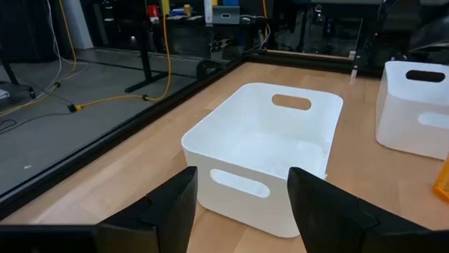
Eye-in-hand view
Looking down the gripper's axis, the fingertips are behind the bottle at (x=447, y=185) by 136 millimeters.
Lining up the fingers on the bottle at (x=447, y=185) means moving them 238 millimeters right and 85 millimeters down.
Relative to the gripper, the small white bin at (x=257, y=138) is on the right.
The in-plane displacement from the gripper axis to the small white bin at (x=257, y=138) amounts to 45 millimeters right and 77 millimeters down.
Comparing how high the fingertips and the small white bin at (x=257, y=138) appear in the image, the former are lower.
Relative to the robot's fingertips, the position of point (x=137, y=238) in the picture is lower.
